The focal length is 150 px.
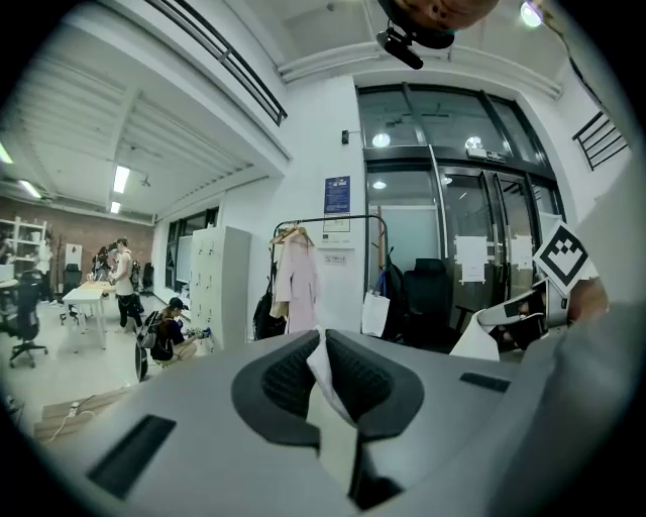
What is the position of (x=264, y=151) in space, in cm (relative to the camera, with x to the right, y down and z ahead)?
(-66.9, -122.2, 154.2)

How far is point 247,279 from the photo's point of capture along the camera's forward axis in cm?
201.3

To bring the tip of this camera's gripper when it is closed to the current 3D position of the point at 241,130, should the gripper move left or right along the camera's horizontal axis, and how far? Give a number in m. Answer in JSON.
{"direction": "left", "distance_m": 0.813}

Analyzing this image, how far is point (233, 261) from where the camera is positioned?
1787 mm

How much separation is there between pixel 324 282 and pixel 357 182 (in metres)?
1.203

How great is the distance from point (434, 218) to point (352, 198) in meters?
1.092

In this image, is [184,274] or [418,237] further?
[184,274]

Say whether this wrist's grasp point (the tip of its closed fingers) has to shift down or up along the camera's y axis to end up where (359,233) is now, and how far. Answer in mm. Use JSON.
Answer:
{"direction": "up", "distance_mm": 283}

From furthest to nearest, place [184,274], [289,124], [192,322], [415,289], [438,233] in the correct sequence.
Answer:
[184,274], [289,124], [192,322], [438,233], [415,289]

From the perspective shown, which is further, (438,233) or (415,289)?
(438,233)

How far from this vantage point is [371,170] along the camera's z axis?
1.967m

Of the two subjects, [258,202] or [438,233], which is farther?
[258,202]

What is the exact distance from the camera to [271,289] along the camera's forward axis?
142.0 cm

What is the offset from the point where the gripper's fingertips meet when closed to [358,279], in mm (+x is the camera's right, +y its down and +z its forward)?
(383, 198, 1465)

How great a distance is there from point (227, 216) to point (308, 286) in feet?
6.514

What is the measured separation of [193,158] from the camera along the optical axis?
1653 millimetres

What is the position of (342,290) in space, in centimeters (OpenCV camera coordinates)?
(22.7, 38.0, 162.6)

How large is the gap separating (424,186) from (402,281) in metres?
1.566

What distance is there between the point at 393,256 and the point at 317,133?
2.018m

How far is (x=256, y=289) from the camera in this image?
198.1 centimetres

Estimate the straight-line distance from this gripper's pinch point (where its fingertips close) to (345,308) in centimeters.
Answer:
159.4

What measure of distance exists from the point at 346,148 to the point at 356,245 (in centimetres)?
125.9

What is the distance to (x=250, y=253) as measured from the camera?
2069 mm

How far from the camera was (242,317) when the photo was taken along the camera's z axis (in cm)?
190.5

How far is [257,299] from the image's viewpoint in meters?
1.959

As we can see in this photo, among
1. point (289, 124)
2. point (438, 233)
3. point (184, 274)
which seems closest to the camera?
point (438, 233)

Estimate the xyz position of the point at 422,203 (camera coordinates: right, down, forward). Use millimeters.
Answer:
(1321, -683, 1741)
